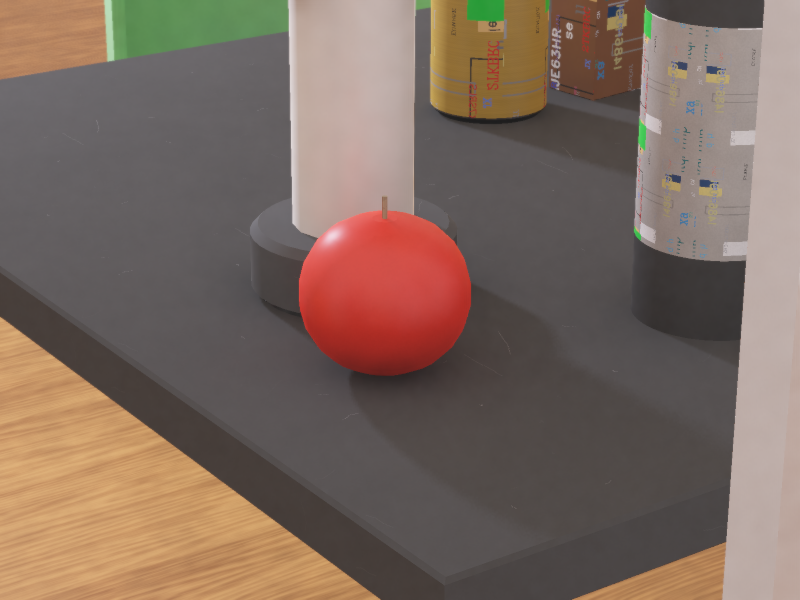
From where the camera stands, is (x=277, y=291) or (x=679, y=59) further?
(x=277, y=291)

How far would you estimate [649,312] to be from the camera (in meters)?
0.972

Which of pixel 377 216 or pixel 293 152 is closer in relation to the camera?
pixel 377 216

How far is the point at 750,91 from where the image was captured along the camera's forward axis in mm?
914

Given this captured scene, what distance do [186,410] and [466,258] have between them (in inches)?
8.54

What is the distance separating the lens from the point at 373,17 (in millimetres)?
942

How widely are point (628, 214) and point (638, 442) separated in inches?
11.29

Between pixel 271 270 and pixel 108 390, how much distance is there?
97 mm

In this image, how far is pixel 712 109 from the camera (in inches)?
36.16

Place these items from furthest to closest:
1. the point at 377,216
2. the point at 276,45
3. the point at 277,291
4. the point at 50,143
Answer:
1. the point at 276,45
2. the point at 50,143
3. the point at 277,291
4. the point at 377,216

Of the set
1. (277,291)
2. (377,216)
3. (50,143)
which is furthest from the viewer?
(50,143)

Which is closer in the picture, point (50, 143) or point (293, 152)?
point (293, 152)

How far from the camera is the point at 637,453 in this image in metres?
0.849

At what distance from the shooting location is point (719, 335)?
3.144 feet

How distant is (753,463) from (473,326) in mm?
402

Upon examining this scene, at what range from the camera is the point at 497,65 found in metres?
1.261

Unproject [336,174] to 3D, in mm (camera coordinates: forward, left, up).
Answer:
(970, 30, 60)

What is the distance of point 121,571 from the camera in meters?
2.152

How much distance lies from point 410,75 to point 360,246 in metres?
0.119

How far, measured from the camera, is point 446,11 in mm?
1261

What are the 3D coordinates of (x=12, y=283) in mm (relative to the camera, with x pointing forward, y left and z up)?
(1034, 196, 8)

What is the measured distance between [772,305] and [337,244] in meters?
0.360

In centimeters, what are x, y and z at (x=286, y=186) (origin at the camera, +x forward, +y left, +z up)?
(116.6, 6.5, 6.5)
